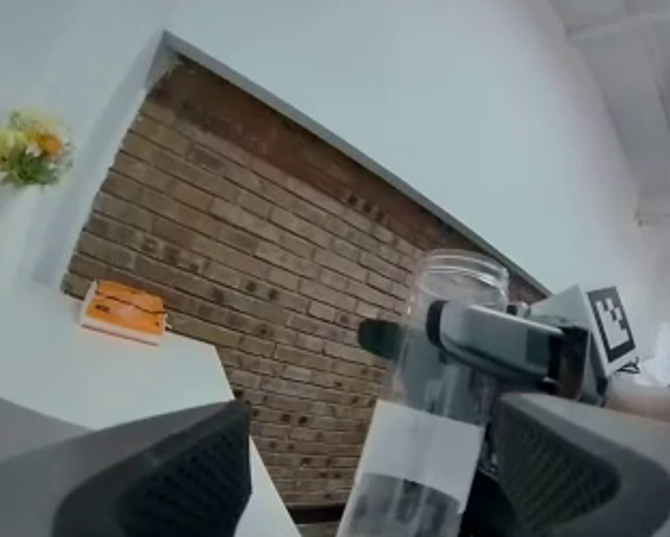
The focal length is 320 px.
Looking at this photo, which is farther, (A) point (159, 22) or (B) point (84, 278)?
(B) point (84, 278)

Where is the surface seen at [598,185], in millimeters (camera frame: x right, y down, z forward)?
(1864, -582, 1821)

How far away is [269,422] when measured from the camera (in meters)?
1.071

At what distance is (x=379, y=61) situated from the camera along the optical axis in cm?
91.6

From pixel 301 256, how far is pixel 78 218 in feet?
2.104

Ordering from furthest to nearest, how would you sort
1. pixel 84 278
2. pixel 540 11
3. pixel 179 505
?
1. pixel 540 11
2. pixel 84 278
3. pixel 179 505

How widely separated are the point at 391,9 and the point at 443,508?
1.269m

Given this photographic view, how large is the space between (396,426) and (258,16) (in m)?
0.979

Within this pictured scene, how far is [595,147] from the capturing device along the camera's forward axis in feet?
5.774

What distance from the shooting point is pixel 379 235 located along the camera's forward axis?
3.858 ft

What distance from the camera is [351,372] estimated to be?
1.200 metres

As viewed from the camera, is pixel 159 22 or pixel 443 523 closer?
pixel 443 523

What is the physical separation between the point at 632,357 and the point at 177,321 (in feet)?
3.218

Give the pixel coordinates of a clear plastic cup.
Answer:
(421,426)

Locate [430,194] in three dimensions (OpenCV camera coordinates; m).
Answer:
(0.334, -0.262, 1.086)

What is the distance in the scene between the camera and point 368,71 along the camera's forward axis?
2.976 ft

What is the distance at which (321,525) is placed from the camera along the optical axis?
3.953 feet

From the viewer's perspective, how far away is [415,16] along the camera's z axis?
94.7cm
